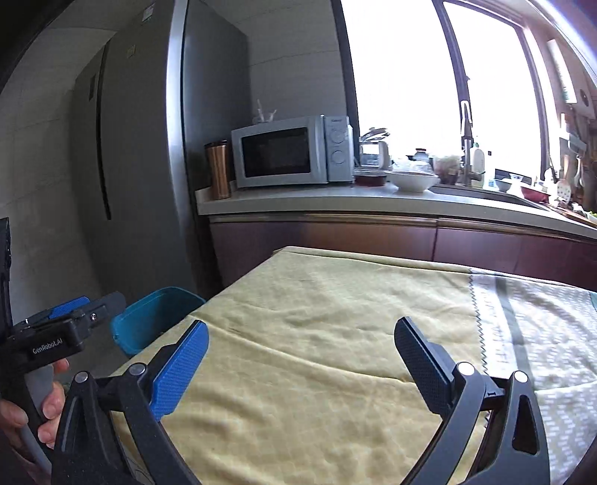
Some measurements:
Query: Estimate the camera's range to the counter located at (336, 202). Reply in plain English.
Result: The distance between the lens and the counter located at (336, 202) is 0.60 m.
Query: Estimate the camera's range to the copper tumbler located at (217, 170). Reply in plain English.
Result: The distance between the lens and the copper tumbler located at (217, 170) is 0.69 m.
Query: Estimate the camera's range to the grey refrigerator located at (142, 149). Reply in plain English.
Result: The distance between the lens and the grey refrigerator located at (142, 149) is 0.57 m.
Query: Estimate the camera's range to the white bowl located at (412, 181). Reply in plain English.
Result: The distance between the lens and the white bowl located at (412, 181) is 0.62 m.
